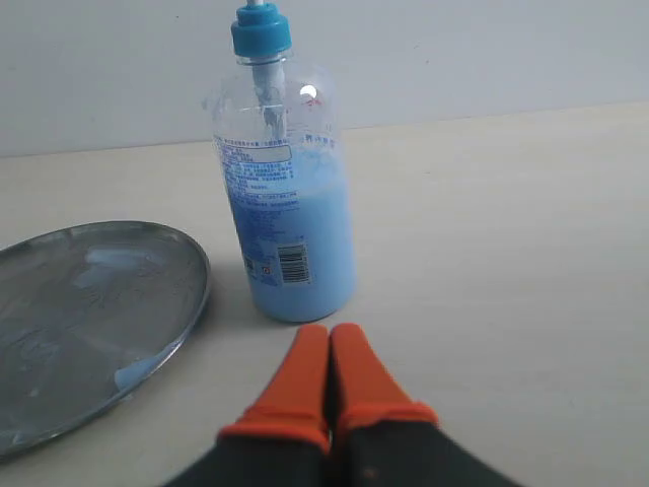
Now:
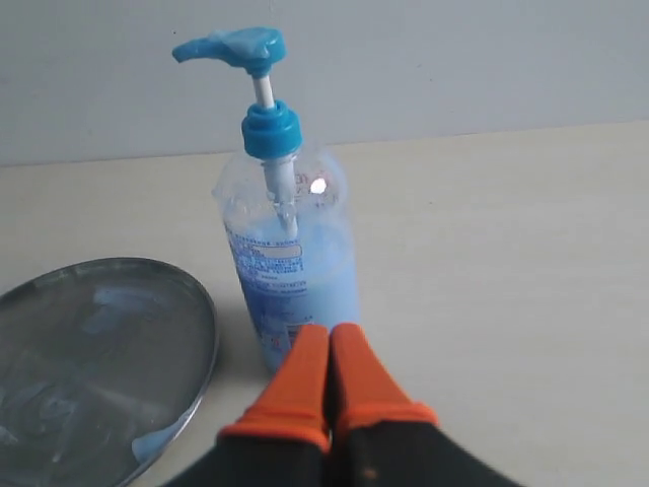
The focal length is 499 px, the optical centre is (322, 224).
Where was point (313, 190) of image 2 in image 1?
[303, 92]
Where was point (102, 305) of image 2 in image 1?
[95, 264]
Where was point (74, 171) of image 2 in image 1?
[78, 159]
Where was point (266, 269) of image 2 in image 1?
[255, 177]
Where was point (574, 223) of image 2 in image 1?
[574, 187]
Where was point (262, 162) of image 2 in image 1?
[250, 62]
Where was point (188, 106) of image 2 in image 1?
[191, 92]
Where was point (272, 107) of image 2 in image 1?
[261, 4]
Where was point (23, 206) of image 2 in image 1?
[25, 186]
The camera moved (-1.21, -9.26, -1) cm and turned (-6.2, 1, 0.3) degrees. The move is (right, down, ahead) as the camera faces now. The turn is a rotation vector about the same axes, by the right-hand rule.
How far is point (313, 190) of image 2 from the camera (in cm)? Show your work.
In image 1: (303, 92)
Lens distortion: small
Corrected for the turn = (303, 92) rotated by (6.2, -1, -0.3) degrees = (293, 32)
Disparity in y = 32 - 190 = -158 px
Pixels from centre = 32 - 224 = -192 px
Depth = (focal length · move down - pixels from centre · move ahead) / disparity = (499 · (-9.26) - (-192) · (-1)) / (-158) = (-4620.74 - 192) / (-158) = -4812.74 / (-158) = 30.5 cm
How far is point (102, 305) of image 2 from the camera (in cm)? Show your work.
In image 1: (95, 264)
Lens distortion: small
Corrected for the turn = (95, 264) rotated by (6.2, -1, -0.3) degrees = (85, 211)
Disparity in y = 211 - 305 = -94 px
Pixels from centre = 211 - 224 = -13 px
Depth = (focal length · move down - pixels from centre · move ahead) / disparity = (499 · (-9.26) - (-13) · (-1)) / (-94) = (-4620.74 - 13) / (-94) = -4633.74 / (-94) = 49.3 cm
